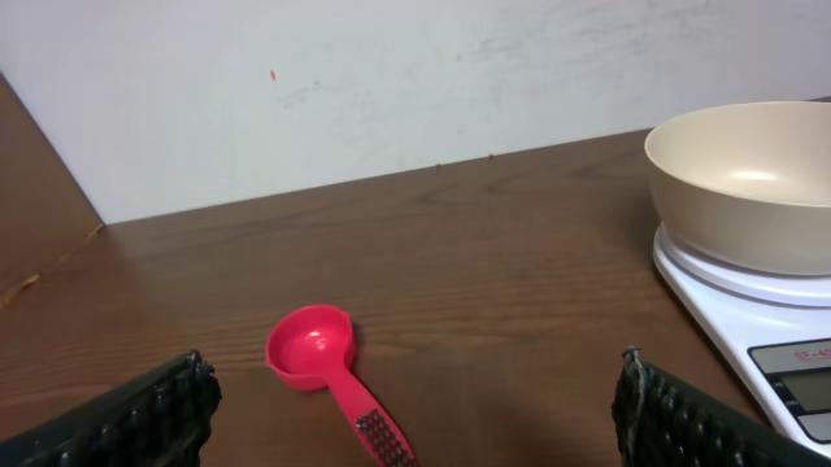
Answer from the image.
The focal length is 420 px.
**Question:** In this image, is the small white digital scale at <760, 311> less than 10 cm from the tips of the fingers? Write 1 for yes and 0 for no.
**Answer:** 0

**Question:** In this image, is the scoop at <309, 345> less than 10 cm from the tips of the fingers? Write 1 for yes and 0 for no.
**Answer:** 0

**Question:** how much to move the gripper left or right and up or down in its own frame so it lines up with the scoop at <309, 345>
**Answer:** left by 8.5 cm; down by 15.2 cm

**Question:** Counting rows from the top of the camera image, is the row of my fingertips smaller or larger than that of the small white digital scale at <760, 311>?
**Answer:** larger

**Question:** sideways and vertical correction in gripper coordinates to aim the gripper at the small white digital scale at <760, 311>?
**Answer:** right by 21.2 cm; down by 8.5 cm

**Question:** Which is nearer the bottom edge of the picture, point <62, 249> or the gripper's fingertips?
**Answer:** the gripper's fingertips

